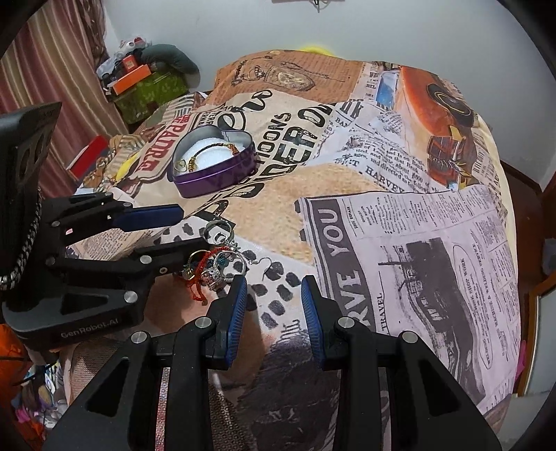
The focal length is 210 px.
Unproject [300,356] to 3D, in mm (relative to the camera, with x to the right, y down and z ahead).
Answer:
(16, 68, 99)

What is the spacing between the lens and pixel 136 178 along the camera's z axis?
242 millimetres

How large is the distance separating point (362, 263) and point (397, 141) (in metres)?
0.252

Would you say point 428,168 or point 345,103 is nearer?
point 428,168

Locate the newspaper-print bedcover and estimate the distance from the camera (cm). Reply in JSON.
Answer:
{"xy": [400, 243], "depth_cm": 15.8}

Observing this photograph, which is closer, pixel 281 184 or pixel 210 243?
pixel 210 243

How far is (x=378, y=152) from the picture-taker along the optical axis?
20.9cm

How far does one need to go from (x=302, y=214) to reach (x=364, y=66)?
64.9 cm

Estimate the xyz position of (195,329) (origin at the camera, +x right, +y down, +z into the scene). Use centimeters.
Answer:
(-2.9, 3.8, 7.1)

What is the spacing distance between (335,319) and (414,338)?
35 mm

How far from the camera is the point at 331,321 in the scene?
0.080 meters

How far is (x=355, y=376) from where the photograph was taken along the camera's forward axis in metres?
0.051

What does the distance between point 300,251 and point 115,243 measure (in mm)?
194

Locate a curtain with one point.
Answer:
[52,69]

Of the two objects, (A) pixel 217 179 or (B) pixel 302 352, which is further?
(A) pixel 217 179

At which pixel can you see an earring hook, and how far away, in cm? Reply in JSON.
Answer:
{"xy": [266, 267], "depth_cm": 13.8}

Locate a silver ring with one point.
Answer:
(217,231)

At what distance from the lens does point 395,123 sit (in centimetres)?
29.6

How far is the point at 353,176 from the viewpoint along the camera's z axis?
185 mm

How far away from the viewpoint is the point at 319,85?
439mm

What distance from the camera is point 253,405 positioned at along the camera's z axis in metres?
0.078

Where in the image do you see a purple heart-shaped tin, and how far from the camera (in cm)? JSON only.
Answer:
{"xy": [212, 173], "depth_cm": 21.4}
